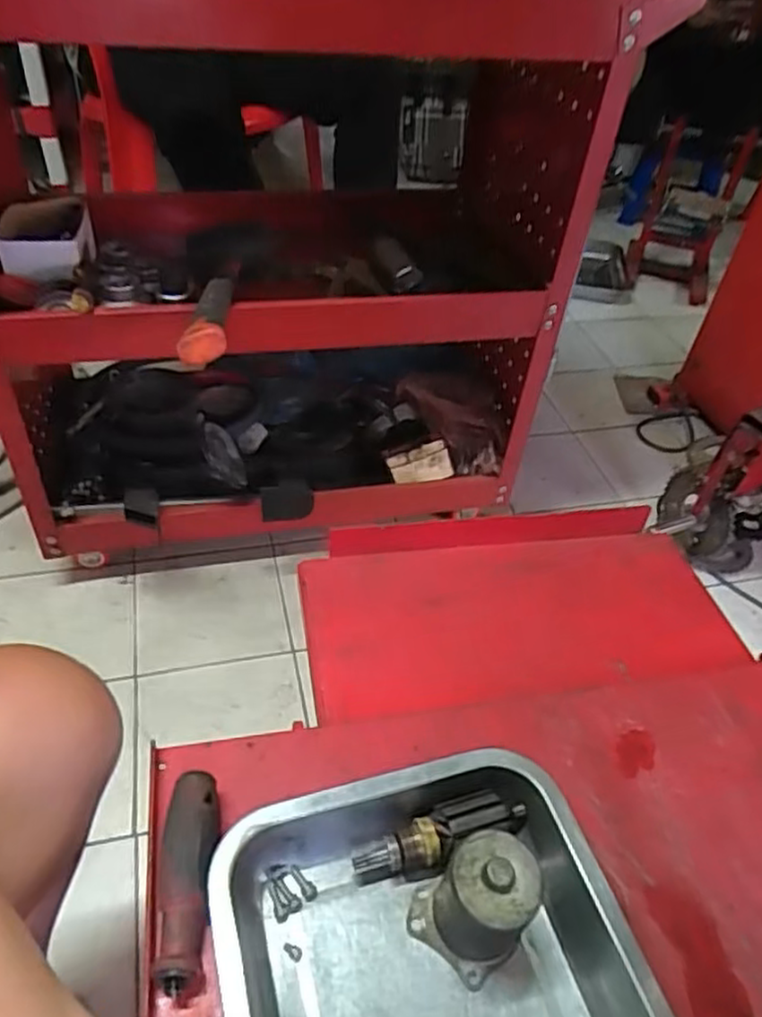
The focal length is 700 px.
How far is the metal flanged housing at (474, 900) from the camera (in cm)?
38.7
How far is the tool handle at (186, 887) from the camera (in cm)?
40.2
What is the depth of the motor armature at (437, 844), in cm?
42.9
